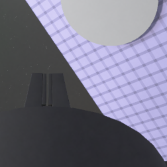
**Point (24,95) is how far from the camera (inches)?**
~58.0 in

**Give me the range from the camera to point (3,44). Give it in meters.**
~1.351 m

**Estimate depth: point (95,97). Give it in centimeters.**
~31.7 cm

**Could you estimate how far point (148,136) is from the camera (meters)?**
~0.322 m

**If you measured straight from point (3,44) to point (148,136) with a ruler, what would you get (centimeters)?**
~114.3 cm

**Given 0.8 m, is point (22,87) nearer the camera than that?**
no

